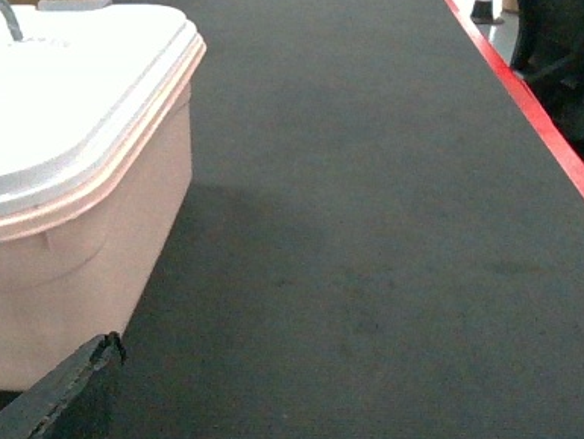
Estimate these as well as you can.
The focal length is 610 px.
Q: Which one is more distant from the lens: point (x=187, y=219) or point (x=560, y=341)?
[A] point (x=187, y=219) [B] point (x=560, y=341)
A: [A] point (x=187, y=219)
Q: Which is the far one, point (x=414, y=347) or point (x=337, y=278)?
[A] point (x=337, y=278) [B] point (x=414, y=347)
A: [A] point (x=337, y=278)
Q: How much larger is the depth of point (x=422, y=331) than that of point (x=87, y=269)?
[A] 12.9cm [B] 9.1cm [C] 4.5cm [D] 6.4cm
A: [B] 9.1cm
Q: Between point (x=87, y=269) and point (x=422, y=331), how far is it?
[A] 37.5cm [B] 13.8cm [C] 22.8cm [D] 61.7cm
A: [C] 22.8cm
